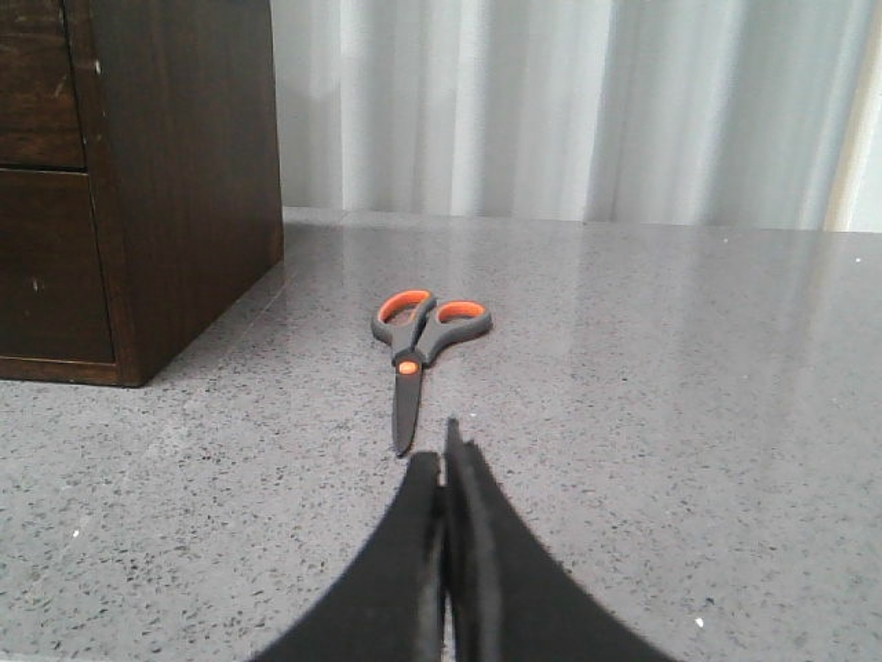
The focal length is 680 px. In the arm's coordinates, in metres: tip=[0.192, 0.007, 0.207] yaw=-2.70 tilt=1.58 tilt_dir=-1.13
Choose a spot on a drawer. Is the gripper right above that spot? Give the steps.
Drawer: at (53, 309)
Spot straight below the gripper: below the picture
Offset right in the picture ≈ -0.199 m
Offset up in the picture ≈ 0.223 m
Picture right, in the arm's axes = (cos(yaw), sin(yaw)) = (cos(-2.70), sin(-2.70)) = (-0.904, -0.427)
Picture up, in the arm's axes = (-sin(yaw), cos(yaw)) = (0.427, -0.904)
Move = offset right × picture right + offset up × picture up = -0.199 × (-0.904, -0.427) + 0.223 × (0.427, -0.904) = (0.275, -0.117) m
New position = tip + move = (0.192, 0.007) + (0.275, -0.117) = (0.467, -0.110) m
Distance to move = √(0.275² + (-0.117)²) = 0.299 m
Lined up (within 0.02 m)? 0.299 ≥ 0.02, so no
